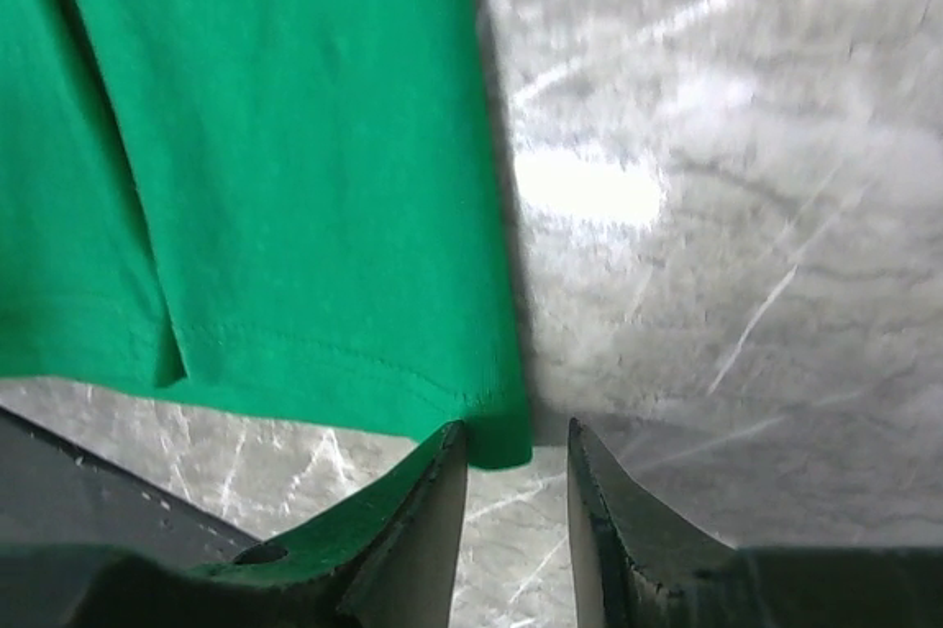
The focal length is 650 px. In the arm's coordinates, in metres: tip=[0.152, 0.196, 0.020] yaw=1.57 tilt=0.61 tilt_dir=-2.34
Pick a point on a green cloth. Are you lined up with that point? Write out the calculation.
Green cloth: pixel (250, 195)
Spot straight below the gripper: (526, 425)
Error right in the image ≈ -0.079 m
Error up in the image ≈ 0.048 m
Image right, in the arm's axes = (cos(yaw), sin(yaw)) = (cos(1.57), sin(1.57)) = (0.001, 1.000)
Image up, in the arm's axes = (-sin(yaw), cos(yaw)) = (-1.000, 0.001)
Move = error right · image right + error up · image up = -0.079 · (0.001, 1.000) + 0.048 · (-1.000, 0.001) = (-0.048, -0.079) m
Goal = tip + move = (0.152, 0.196) + (-0.048, -0.079) = (0.104, 0.117) m
Length of the move = √((-0.048)² + (-0.079)²) = 0.092 m
Lined up (within 0.02 m)? 0.092 ≥ 0.02, so no
